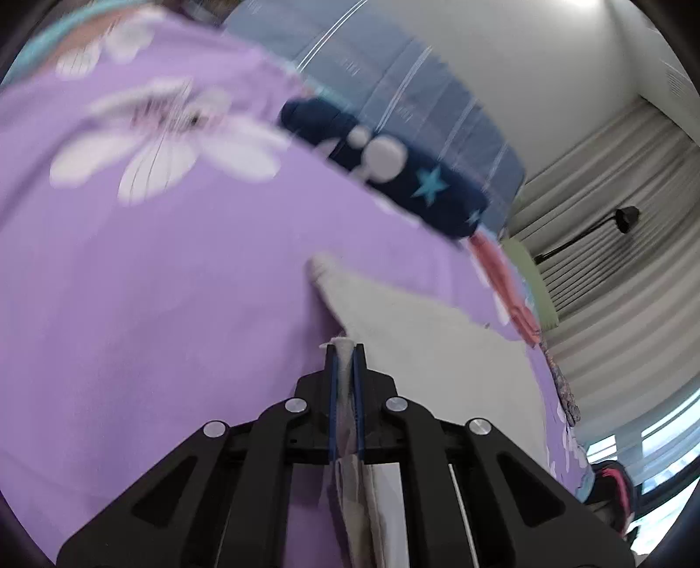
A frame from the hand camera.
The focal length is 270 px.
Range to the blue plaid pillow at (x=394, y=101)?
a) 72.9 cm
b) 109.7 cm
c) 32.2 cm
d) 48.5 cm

a

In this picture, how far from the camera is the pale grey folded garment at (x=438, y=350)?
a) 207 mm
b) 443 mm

a

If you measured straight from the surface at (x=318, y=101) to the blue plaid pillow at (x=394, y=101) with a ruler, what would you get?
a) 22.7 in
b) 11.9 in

a

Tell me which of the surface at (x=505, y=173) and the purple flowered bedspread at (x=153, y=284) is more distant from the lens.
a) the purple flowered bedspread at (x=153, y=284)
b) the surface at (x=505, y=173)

b

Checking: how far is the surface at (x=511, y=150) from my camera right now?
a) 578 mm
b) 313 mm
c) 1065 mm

c

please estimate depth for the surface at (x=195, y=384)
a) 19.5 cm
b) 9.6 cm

b

